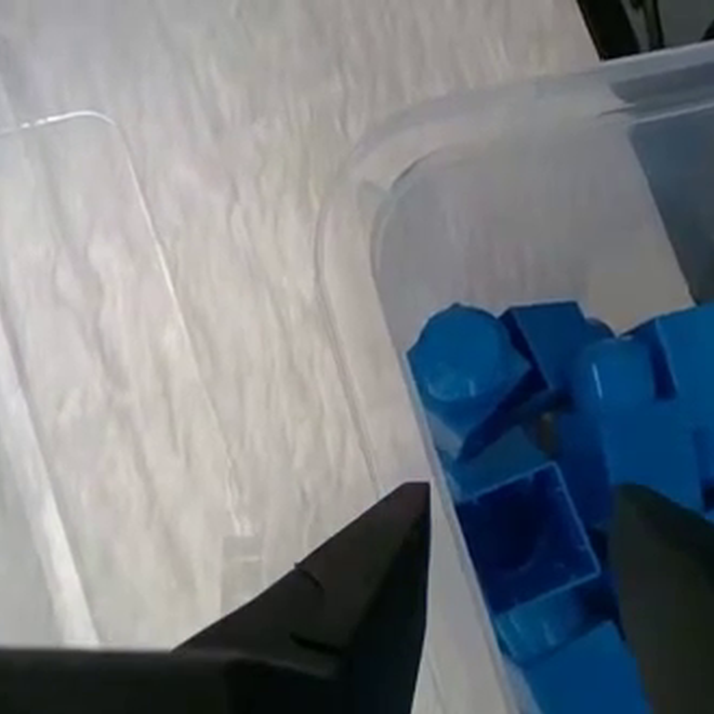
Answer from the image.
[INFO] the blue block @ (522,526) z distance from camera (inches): 8
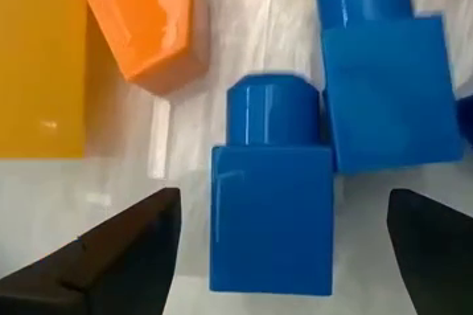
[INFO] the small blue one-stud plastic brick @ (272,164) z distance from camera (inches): 4
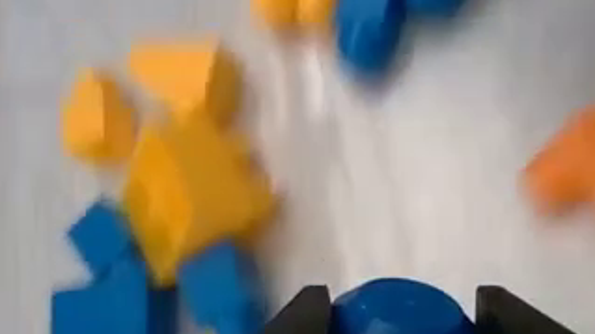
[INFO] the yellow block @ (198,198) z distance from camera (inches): 12
